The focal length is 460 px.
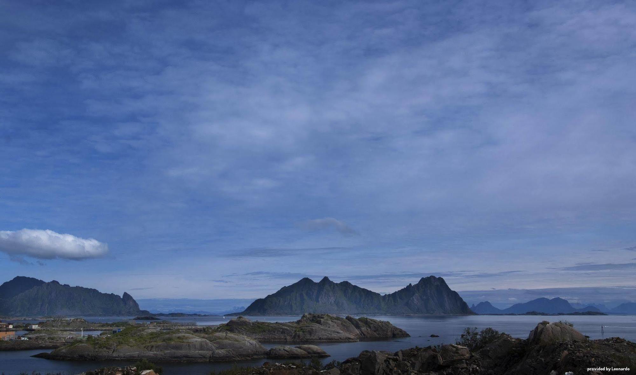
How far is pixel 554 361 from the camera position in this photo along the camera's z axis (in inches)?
1299

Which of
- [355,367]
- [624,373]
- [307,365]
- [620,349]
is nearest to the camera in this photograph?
[624,373]

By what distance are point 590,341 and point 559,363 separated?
8148 millimetres

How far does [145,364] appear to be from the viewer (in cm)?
6681

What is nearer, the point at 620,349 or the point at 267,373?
the point at 620,349

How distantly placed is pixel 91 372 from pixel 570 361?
48.1 metres

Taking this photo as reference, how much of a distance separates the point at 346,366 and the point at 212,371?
18.9 metres

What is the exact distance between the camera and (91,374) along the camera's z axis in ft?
163

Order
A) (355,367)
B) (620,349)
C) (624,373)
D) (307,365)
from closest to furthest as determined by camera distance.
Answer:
1. (624,373)
2. (620,349)
3. (355,367)
4. (307,365)

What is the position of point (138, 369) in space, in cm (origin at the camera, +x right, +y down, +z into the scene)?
(-2080, 2113, 5347)

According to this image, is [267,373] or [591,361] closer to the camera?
[591,361]

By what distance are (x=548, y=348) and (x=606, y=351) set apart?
3.81m

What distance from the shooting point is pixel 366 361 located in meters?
42.3

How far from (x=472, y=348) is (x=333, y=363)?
17.1 meters

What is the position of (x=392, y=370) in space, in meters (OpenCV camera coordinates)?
(6.55, 16.04, 40.38)

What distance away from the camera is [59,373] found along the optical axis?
70.4 meters

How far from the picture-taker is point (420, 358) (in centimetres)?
4109

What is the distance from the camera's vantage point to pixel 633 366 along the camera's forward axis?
2920 centimetres

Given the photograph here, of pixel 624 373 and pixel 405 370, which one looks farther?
pixel 405 370

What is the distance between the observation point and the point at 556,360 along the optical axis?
1299 inches

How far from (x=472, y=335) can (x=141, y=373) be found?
48.9m

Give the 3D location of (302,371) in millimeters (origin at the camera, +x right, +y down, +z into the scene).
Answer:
(-1506, 17962, 45062)

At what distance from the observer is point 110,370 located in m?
49.3
